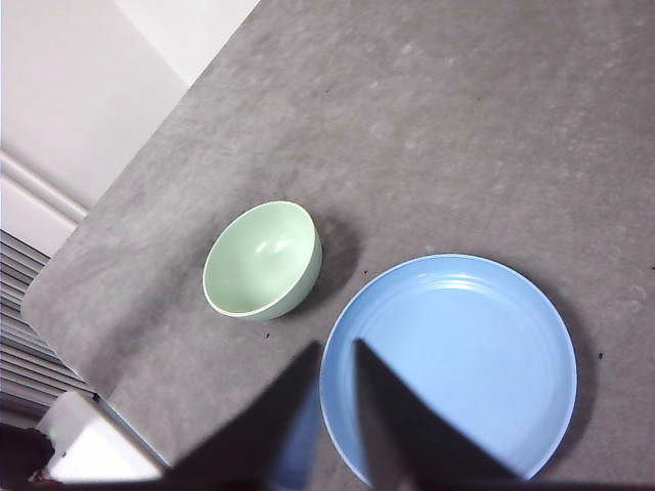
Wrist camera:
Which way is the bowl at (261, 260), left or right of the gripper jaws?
left
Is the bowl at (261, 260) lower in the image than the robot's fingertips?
no
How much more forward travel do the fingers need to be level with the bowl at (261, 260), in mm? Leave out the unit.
387
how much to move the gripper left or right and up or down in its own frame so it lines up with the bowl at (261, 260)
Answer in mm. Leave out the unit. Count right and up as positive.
[-86, -139]
